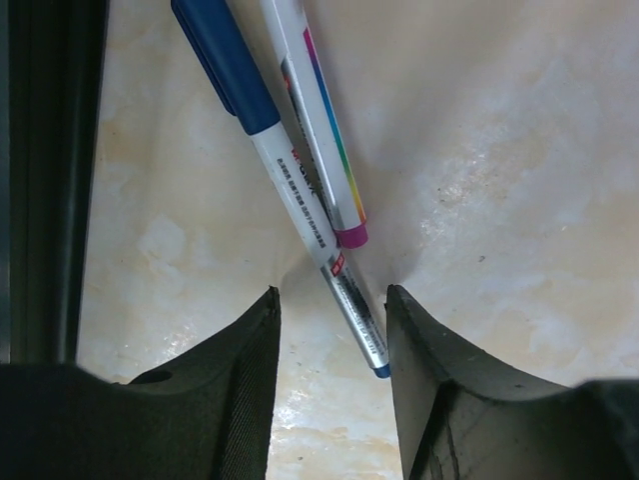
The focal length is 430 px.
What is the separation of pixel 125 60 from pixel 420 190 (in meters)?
0.09

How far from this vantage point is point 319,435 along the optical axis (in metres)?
0.19

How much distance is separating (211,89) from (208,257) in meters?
0.06

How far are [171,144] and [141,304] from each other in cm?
6.3

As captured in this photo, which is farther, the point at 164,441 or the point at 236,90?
the point at 236,90

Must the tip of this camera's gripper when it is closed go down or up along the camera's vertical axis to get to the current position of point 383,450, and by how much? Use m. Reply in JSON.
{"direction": "down", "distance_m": 0.076}

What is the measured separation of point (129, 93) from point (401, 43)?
79mm

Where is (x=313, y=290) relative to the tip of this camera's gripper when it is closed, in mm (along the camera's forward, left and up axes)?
(6, 8, 1)

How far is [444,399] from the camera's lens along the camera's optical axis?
63 mm

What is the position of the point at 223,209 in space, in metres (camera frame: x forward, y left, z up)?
(0.142, 0.031, 0.010)

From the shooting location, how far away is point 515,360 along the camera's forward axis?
0.17 metres

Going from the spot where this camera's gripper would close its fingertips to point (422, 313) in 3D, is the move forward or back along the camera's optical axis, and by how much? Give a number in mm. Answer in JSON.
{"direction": "back", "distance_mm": 35}

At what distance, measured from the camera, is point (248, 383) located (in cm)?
8.8

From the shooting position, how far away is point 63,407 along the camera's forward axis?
3.5 cm

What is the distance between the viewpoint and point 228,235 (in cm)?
14.6

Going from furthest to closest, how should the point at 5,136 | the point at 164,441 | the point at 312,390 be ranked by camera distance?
the point at 312,390 > the point at 5,136 > the point at 164,441

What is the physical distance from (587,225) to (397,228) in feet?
0.21

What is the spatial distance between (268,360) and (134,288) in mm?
71

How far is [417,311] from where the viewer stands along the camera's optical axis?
11.6 centimetres

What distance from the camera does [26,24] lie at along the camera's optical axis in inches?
3.59

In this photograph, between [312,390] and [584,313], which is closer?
[584,313]

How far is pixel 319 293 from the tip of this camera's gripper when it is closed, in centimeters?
0.9

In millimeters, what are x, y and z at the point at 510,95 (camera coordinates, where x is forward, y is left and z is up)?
(121, -55, 42)

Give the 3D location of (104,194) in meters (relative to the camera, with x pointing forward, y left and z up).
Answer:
(0.141, 0.069, 0.015)

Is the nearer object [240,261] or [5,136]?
[5,136]

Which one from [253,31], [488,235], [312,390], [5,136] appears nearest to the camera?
[5,136]

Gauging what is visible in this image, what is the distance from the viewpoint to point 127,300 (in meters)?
0.16
